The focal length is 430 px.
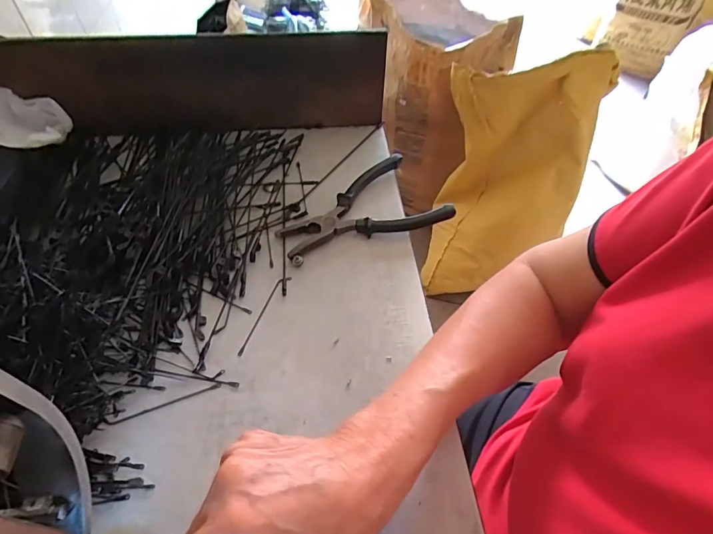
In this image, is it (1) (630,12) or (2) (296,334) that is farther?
(1) (630,12)

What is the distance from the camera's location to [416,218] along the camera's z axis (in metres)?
0.427

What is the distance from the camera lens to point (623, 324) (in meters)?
0.238

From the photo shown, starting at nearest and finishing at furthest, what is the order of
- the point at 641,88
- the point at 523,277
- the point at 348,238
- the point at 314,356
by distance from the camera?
1. the point at 523,277
2. the point at 314,356
3. the point at 348,238
4. the point at 641,88

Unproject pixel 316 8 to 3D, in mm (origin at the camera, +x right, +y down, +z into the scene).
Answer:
(-151, -981, 1630)

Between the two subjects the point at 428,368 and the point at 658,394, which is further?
the point at 428,368

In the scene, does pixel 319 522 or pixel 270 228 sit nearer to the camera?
pixel 319 522

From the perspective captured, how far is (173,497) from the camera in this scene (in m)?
0.287

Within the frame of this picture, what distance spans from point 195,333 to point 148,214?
0.429 ft

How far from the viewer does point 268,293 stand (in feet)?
1.273

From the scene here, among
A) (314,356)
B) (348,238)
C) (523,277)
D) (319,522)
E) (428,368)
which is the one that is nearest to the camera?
(319,522)

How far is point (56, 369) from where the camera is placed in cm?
29.6

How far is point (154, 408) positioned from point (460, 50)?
39.43 inches

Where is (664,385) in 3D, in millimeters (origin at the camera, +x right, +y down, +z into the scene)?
(147, 56, 205)

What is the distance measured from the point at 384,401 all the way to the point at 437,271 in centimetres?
100.0

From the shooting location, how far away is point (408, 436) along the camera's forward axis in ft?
0.759

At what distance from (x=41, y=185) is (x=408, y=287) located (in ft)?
1.257

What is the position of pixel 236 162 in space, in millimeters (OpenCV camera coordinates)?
(-133, -116, 476)

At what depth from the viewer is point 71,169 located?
47.1cm

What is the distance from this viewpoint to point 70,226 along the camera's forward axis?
0.399 metres

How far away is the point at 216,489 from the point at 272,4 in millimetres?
1810

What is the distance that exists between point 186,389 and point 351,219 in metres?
0.216

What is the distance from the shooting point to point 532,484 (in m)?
0.287
